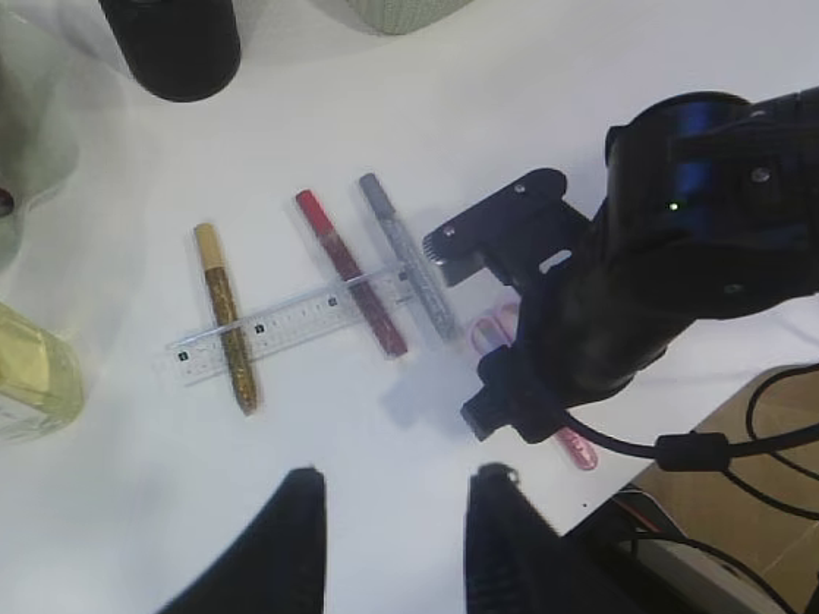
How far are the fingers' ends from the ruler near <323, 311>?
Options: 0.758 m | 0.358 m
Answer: 0.358 m
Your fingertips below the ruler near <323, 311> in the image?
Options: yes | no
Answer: yes
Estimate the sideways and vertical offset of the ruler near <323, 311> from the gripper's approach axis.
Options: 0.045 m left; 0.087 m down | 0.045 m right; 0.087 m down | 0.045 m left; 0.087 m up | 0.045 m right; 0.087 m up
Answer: 0.045 m left; 0.087 m down
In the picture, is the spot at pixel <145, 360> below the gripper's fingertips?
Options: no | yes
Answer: no
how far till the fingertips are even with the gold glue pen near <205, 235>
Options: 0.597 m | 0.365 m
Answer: 0.365 m
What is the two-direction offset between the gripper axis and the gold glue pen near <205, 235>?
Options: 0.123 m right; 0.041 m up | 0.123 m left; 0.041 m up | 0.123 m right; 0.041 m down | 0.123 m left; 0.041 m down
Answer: 0.123 m left; 0.041 m down
